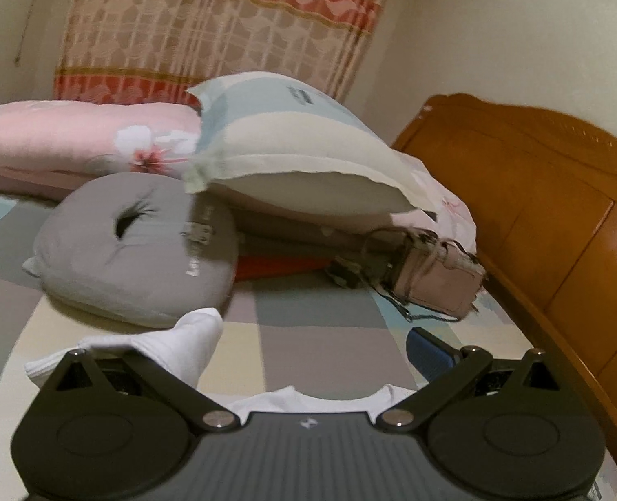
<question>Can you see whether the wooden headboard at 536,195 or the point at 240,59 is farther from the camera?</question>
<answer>point at 240,59</answer>
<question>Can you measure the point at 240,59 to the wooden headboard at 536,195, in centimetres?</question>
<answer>192.4</answer>
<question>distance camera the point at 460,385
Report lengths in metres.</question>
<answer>0.069</answer>
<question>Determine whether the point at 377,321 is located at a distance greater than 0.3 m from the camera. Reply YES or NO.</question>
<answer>YES</answer>
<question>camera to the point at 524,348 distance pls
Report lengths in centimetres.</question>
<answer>60.3</answer>
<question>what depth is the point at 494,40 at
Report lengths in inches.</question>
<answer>41.1</answer>
